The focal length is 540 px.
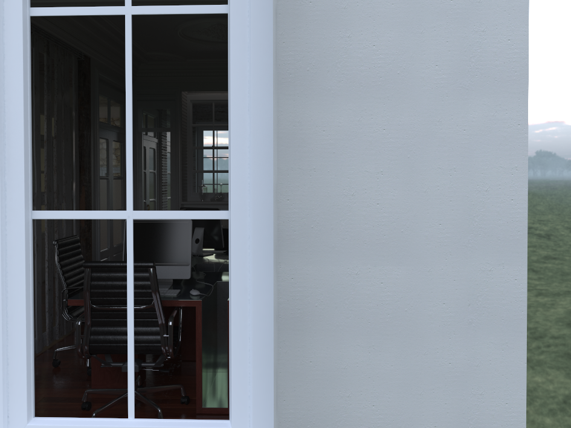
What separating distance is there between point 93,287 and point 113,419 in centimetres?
184

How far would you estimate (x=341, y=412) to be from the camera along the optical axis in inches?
61.3

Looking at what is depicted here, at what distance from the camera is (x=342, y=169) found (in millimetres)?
1511

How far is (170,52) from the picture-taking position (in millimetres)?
6208

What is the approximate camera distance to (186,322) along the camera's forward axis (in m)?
4.45

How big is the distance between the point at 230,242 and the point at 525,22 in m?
1.02

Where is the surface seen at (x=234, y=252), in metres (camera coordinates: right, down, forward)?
(-0.13, 0.10, 1.41)

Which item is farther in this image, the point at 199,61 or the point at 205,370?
the point at 199,61

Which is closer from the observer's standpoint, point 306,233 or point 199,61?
point 306,233

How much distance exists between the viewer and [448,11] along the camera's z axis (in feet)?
4.85

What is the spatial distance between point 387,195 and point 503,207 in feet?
1.07

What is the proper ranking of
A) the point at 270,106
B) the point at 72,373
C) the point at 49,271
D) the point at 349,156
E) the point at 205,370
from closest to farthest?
the point at 270,106
the point at 349,156
the point at 205,370
the point at 72,373
the point at 49,271

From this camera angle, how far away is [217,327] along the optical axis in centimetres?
406

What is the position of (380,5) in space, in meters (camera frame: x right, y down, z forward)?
(0.27, -0.58, 1.48)

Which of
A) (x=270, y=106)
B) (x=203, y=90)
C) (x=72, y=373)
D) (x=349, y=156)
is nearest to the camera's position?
(x=270, y=106)

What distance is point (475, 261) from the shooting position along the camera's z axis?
1.52m

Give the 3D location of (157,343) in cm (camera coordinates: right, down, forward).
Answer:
(-78, 79, 328)

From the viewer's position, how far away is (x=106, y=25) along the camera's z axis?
5.11 metres

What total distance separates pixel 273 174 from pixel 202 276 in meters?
3.10

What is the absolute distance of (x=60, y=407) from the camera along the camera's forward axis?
3574 millimetres

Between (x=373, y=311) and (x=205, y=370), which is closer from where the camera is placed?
(x=373, y=311)

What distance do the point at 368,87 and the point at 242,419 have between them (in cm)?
97

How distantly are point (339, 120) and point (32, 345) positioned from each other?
1.04m
